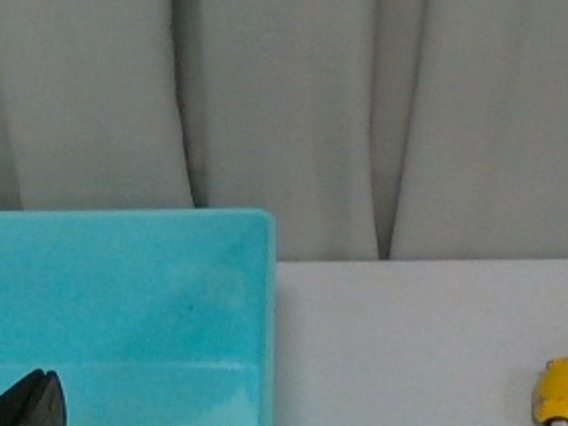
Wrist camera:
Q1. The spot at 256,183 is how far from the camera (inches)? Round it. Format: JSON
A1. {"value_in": 21}

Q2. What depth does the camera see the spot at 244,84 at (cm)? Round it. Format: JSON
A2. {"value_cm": 49}

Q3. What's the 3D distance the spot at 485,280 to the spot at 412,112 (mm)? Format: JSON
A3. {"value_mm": 131}

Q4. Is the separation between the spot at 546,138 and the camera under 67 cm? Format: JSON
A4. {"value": true}

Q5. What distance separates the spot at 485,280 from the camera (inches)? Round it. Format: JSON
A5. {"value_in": 22}

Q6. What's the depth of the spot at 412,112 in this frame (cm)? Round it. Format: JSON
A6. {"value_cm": 50}

